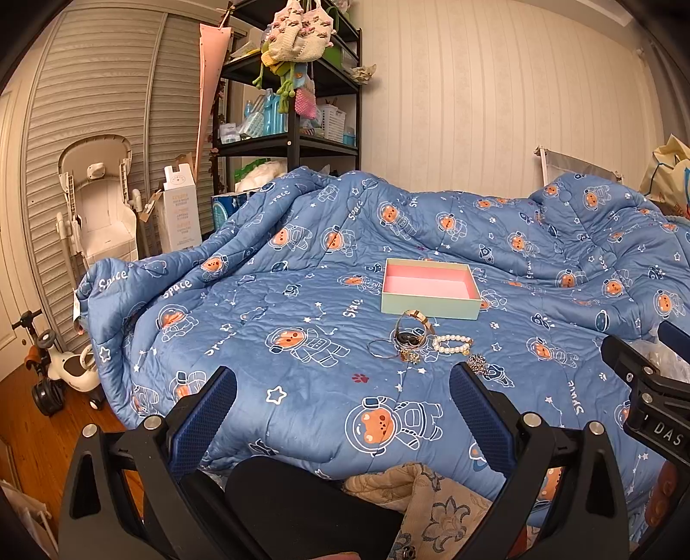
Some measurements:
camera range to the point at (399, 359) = 38.4 cm
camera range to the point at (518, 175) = 123.2 cm
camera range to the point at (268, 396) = 29.9 cm
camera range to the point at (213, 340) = 39.2 cm
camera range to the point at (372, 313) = 50.8 cm
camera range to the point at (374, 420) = 27.2 cm
